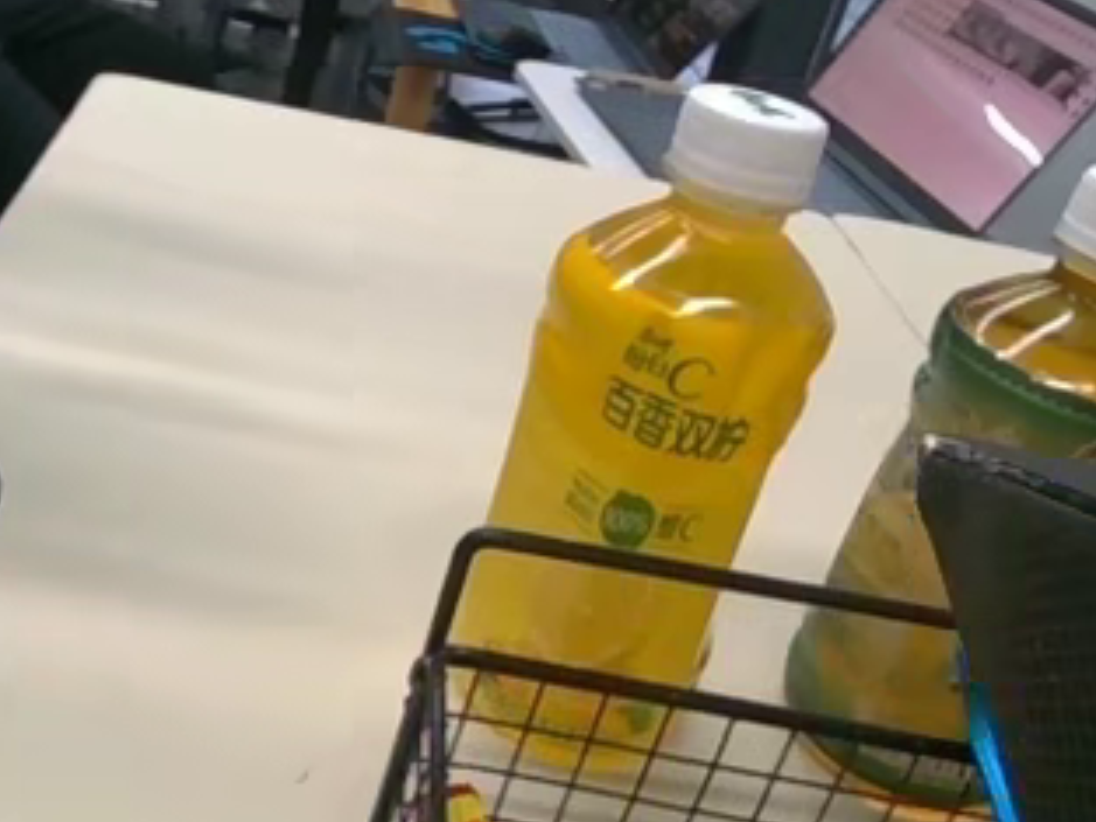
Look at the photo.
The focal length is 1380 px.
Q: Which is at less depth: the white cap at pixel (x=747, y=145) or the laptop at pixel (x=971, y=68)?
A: the white cap
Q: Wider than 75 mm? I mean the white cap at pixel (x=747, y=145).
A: nope
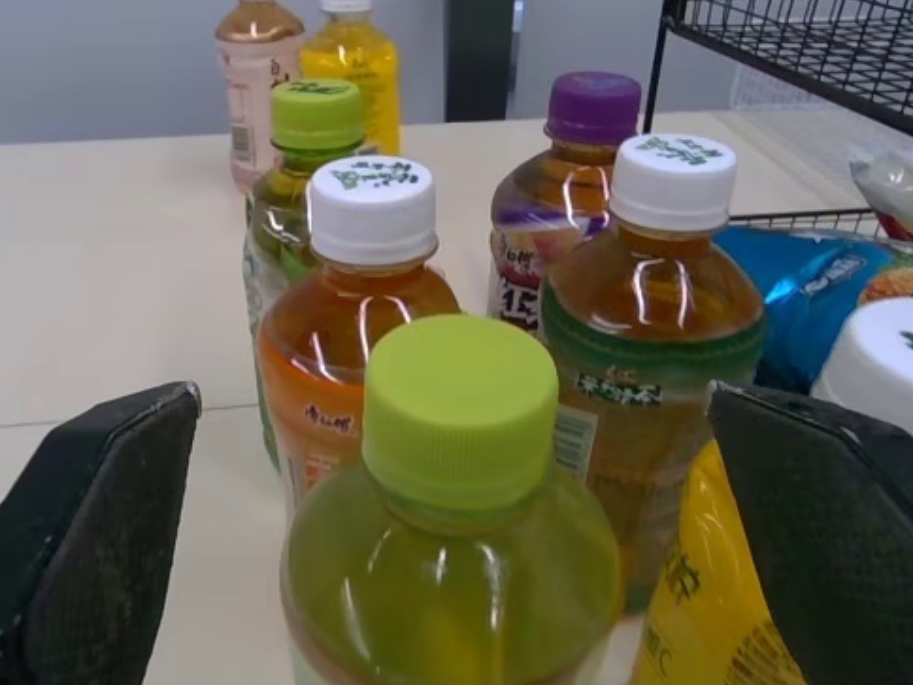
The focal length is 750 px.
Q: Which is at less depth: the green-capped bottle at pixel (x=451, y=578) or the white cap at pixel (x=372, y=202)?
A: the green-capped bottle
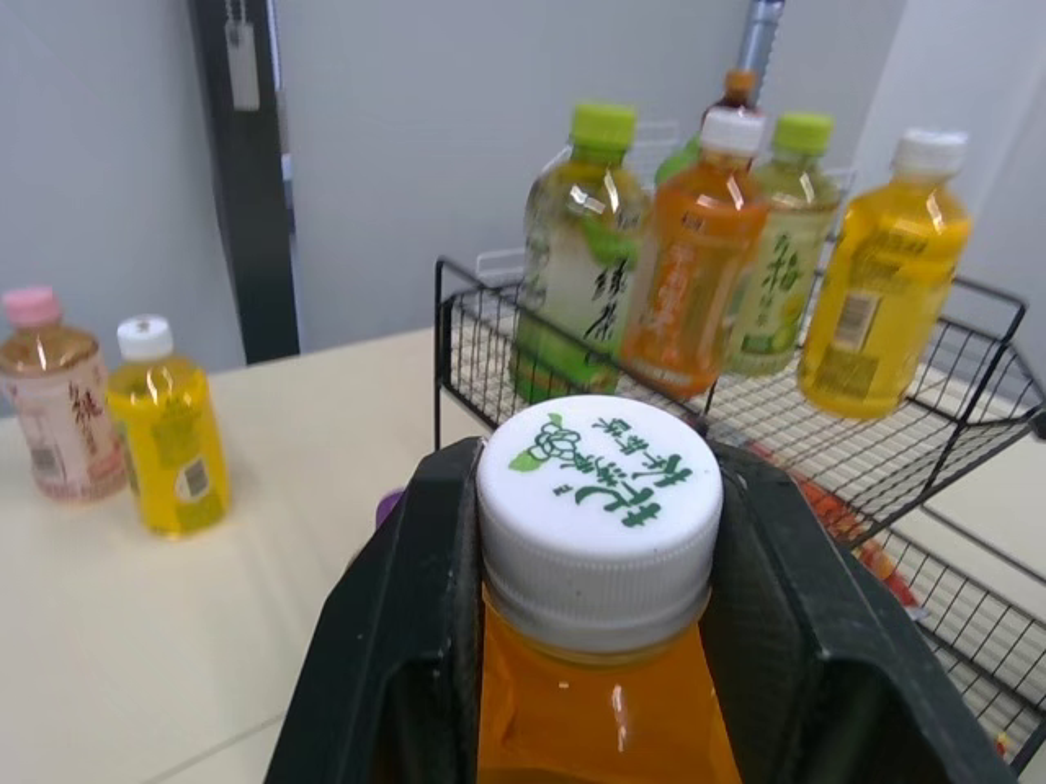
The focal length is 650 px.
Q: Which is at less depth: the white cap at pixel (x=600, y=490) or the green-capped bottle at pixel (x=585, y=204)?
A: the white cap
